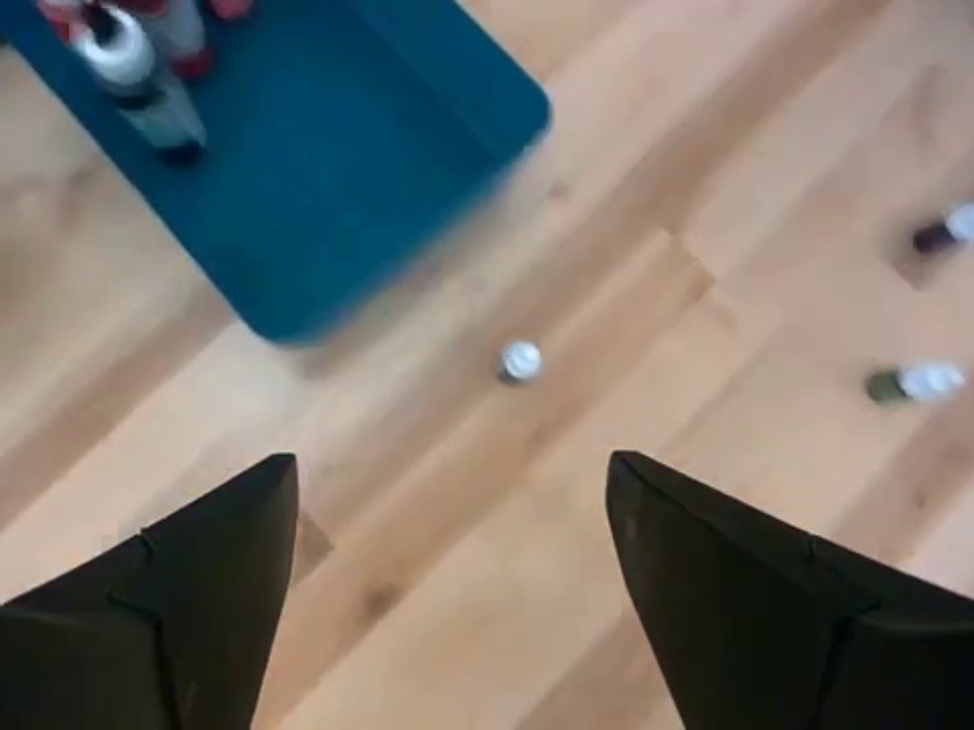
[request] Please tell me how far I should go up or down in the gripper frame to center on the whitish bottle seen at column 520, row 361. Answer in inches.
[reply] 2.1 in down.
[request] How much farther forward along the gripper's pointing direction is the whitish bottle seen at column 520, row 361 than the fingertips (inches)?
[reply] Approx. 8.7 in.
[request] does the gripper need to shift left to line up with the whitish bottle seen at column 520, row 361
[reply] no
